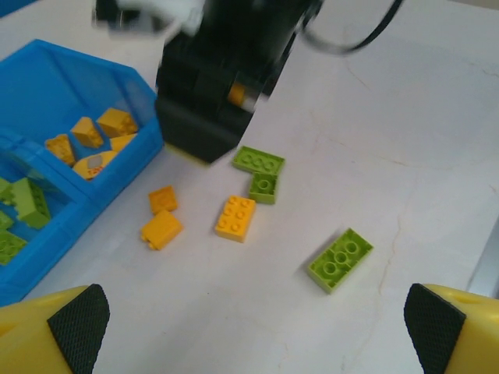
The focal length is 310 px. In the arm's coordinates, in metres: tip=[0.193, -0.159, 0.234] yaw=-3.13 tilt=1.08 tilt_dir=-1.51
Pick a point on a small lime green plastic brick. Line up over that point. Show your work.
Small lime green plastic brick: at (330, 269)
Where the gripper would land: (280, 370)
Gap right in the picture ≈ 0.055 m
Gap up in the picture ≈ 0.086 m
Picture right, in the arm's axes = (cos(yaw), sin(yaw)) = (cos(-3.13), sin(-3.13)) = (-1.000, -0.012)
Picture up, in the arm's axes = (-sin(yaw), cos(yaw)) = (0.012, -1.000)
Move = gap right × picture right + gap up × picture up = 0.055 × (-1.000, -0.012) + 0.086 × (0.012, -1.000) = (-0.054, -0.087) m
Target = tip + move = (0.193, -0.159) + (-0.054, -0.087) = (0.139, -0.246) m
Distance to move = √((-0.054)² + (-0.087)²) = 0.102 m
Lined up before the move (within 0.02 m)? 0.102 ≥ 0.02, so no
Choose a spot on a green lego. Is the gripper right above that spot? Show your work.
Green lego: at (250, 160)
Where the gripper would land: (280, 370)
Gap right in the picture ≈ -0.024 m
Gap up in the picture ≈ 0.238 m
Picture right, in the arm's axes = (cos(yaw), sin(yaw)) = (cos(-3.13), sin(-3.13)) = (-1.000, -0.012)
Picture up, in the arm's axes = (-sin(yaw), cos(yaw)) = (0.012, -1.000)
Move = gap right × picture right + gap up × picture up = -0.024 × (-1.000, -0.012) + 0.238 × (0.012, -1.000) = (0.027, -0.238) m
Target = tip + move = (0.193, -0.159) + (0.027, -0.238) = (0.220, -0.397) m
Distance to move = √(0.027² + (-0.238)²) = 0.240 m
Lined up (within 0.02 m)? 0.240 ≥ 0.02, so no
